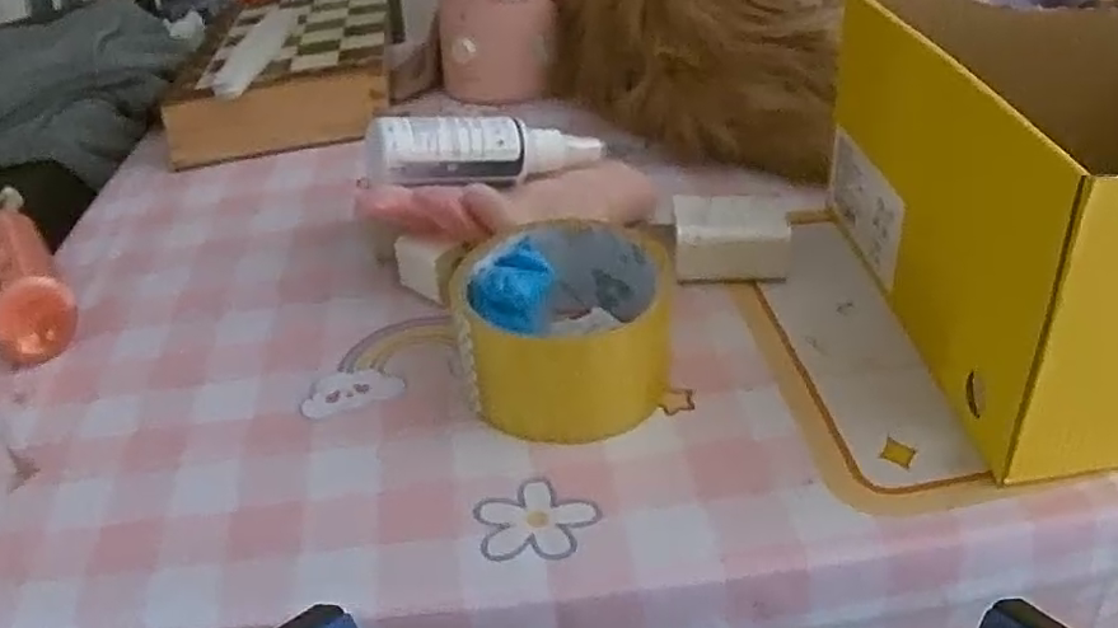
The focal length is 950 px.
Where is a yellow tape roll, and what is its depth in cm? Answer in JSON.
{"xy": [565, 360], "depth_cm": 32.1}
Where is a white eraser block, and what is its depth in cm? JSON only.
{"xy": [730, 239], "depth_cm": 41.4}
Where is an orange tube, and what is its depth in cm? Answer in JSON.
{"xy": [24, 294], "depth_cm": 35.5}
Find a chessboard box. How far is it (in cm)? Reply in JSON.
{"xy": [289, 65], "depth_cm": 55.5}
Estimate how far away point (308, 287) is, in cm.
42.3
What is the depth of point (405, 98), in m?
0.622
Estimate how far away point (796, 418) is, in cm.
35.1
